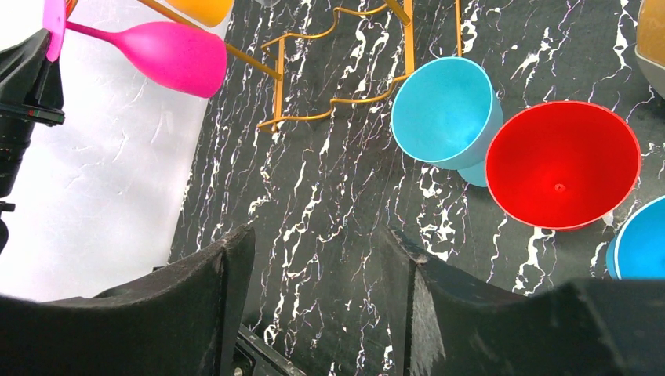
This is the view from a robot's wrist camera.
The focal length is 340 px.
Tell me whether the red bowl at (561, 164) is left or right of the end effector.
Right.
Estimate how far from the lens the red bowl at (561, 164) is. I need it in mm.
287 millimeters.
